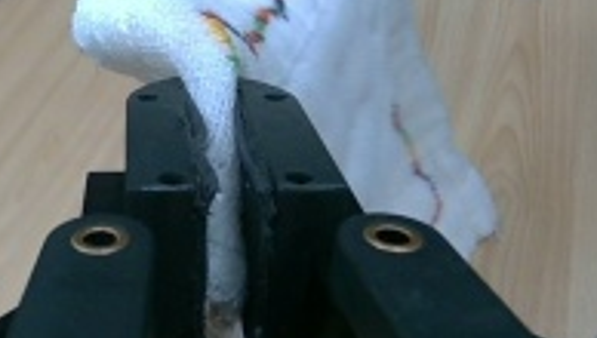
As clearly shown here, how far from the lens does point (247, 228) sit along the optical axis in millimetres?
97

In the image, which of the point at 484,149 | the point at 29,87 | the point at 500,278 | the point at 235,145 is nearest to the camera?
the point at 235,145

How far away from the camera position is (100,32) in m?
0.125

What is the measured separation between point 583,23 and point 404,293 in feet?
1.504

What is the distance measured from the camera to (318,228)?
0.281 feet

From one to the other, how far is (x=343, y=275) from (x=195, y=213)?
0.77 inches

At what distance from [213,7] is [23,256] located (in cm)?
31.6

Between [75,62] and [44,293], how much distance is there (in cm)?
49.6

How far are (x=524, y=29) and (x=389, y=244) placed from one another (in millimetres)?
438

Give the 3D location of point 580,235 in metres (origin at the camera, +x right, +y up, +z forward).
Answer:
(0.137, -0.033, 0.370)

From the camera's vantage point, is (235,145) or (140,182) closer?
(140,182)

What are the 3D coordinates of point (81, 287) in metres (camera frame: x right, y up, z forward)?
(-0.022, -0.012, 0.065)

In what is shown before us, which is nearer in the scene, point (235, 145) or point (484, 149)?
point (235, 145)

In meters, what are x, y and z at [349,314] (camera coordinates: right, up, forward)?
(0.005, -0.016, 0.076)

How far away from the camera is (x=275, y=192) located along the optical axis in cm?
8.5

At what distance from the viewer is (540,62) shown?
1.512 feet

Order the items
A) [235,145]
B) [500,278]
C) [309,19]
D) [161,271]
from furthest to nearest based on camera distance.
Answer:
[500,278]
[309,19]
[235,145]
[161,271]

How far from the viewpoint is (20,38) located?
557mm

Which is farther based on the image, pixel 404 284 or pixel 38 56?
pixel 38 56

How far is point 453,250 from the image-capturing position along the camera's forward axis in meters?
0.079

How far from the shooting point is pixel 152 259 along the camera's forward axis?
0.234 feet

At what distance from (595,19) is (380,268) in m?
0.459

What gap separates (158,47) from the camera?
0.390 feet
